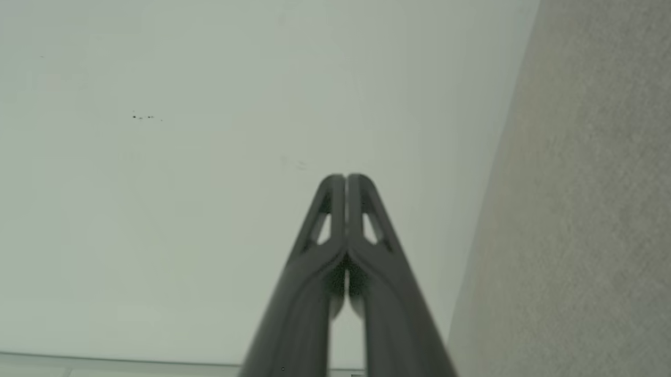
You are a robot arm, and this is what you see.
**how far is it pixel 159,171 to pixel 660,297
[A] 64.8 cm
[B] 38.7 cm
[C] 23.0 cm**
A

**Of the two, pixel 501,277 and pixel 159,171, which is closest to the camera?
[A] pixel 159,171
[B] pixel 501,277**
B

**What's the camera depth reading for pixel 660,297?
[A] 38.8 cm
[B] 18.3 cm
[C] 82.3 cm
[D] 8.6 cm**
B

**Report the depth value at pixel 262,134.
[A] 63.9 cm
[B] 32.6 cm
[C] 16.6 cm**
A

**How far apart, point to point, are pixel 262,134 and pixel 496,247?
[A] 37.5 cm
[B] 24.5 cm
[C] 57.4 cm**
A

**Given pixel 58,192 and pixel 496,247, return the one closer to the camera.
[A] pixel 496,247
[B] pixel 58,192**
A

